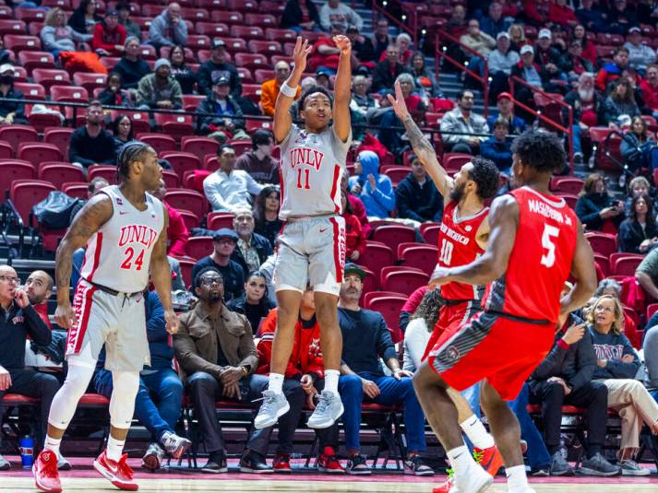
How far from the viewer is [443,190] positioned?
7.46 metres

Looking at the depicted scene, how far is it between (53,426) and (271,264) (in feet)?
12.8

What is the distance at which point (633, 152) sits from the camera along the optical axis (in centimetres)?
1572

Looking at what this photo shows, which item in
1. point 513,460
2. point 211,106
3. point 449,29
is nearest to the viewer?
point 513,460

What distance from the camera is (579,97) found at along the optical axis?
58.5 feet

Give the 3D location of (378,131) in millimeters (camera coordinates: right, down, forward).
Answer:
(623, -1442, 15053)

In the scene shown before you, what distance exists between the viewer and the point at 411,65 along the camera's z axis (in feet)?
57.1

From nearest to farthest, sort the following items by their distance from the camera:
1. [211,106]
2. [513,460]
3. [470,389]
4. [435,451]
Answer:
[513,460], [470,389], [435,451], [211,106]

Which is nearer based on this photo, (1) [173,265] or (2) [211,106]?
(1) [173,265]

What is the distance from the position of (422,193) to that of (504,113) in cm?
272

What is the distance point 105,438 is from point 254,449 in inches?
45.0

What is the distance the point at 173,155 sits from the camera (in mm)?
13255

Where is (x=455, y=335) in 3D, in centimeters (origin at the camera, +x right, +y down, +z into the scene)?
(60, 43, 574)

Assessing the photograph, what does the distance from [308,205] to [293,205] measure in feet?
0.35

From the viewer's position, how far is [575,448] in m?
10.6

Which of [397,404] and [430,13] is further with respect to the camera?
[430,13]

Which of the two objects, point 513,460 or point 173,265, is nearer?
point 513,460

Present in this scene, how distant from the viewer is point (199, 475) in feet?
27.2

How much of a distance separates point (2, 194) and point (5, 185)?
0.10 m

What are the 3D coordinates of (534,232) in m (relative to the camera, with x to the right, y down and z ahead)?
(0.96, -0.06, 5.62)

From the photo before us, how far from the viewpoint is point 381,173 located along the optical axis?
1407cm

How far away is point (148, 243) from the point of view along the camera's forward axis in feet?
22.8

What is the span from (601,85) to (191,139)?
25.4 ft
